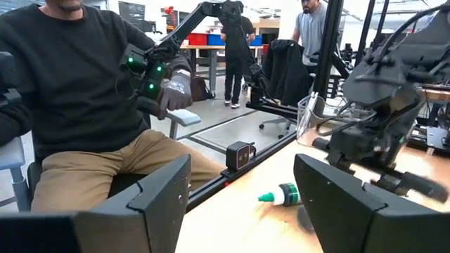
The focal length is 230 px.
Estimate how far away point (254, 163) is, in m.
0.492
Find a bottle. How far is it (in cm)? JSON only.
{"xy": [283, 196], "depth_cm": 35.1}
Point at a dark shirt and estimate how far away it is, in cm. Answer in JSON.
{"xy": [75, 91], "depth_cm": 62.9}
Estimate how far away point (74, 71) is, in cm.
61.8
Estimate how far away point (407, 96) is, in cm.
27.3
